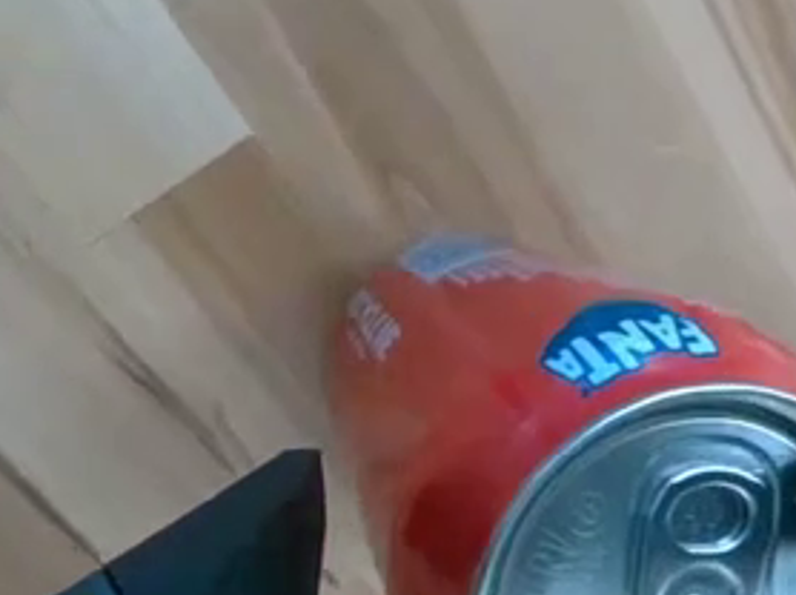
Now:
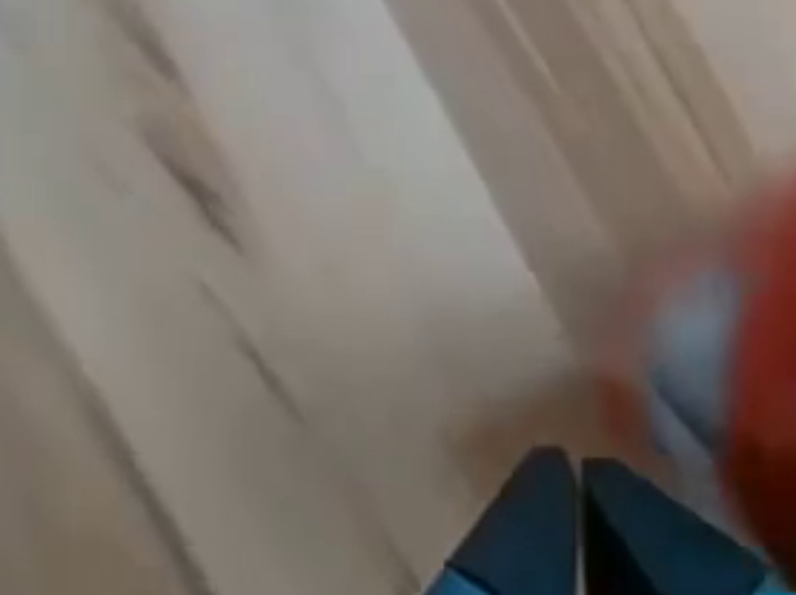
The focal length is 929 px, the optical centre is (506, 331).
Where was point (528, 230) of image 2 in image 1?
[186, 12]
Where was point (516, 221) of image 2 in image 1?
[172, 4]
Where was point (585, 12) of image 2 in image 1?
out of view
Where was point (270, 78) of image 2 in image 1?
out of view
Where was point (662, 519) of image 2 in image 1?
on the gripper
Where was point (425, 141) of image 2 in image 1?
out of view
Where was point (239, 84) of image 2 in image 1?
out of view
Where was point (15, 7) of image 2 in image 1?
out of view
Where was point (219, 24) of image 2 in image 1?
out of view
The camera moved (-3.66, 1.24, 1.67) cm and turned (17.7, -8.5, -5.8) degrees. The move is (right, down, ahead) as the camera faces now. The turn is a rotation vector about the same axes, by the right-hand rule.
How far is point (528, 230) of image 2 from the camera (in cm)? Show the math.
Same point in image 1: (186, 12)
Lens distortion: small
Without the rotation = (186, 12) rotated by (-17.7, 8.5, 5.8) degrees = (364, 296)
Disparity in x = 364 − 528 = -164 px
Pixels from centre = 364 − 506 = -142 px
Depth = (focal length × move right − pixels from centre × move ahead) ÷ disparity = (929 × (-3.66) − (-142) × 1.67) ÷ (-164) = (-3400.14 − (-237.14)) ÷ (-164) = -3163 ÷ (-164) = 19.3 cm
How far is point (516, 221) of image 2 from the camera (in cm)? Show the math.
Same point in image 1: (172, 4)
Lens distortion: small
Without the rotation = (172, 4) rotated by (-17.7, 8.5, 5.8) degrees = (353, 288)
Disparity in x = 353 − 516 = -163 px
Pixels from centre = 353 − 506 = -153 px
Depth = (focal length × move right − pixels from centre × move ahead) ÷ disparity = (929 × (-3.66) − (-153) × 1.67) ÷ (-163) = (-3400.14 − (-255.51)) ÷ (-163) = -3144.63 ÷ (-163) = 19.3 cm
